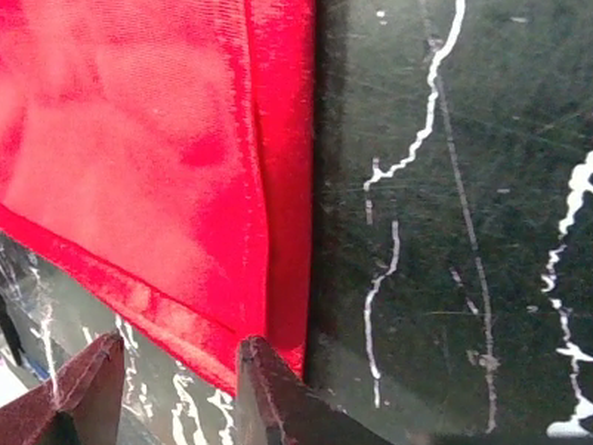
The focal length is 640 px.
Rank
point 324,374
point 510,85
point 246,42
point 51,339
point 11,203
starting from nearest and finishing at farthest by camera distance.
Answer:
point 510,85 → point 246,42 → point 324,374 → point 11,203 → point 51,339

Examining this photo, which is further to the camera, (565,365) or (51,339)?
(51,339)

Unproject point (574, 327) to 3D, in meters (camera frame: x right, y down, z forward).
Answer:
(0.044, 0.017, 0.107)

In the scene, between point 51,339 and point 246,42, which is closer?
point 246,42

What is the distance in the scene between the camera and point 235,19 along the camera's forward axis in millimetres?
119

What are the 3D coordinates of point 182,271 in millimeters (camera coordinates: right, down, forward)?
(-32, 14, 176)

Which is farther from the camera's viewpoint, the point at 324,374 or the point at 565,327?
the point at 324,374

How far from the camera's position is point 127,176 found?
178 mm

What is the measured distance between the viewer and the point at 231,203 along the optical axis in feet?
0.483

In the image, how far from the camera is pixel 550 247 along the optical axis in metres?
0.103

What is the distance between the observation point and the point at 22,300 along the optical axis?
0.351 meters

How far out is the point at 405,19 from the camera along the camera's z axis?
102mm

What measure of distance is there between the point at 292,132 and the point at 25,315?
1.026 feet

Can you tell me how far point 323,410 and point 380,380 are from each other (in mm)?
56

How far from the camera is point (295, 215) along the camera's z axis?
0.447 ft

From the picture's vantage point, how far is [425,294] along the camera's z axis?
0.416 ft

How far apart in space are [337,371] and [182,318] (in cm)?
5.0

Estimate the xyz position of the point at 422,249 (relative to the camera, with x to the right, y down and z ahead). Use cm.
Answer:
(2.2, 0.5, 12.2)

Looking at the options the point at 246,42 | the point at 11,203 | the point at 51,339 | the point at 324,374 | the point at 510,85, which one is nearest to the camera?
the point at 510,85

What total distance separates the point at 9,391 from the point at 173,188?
0.485 metres

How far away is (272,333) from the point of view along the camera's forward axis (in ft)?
0.515

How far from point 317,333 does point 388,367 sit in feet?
0.068

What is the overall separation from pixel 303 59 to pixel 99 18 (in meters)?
0.063
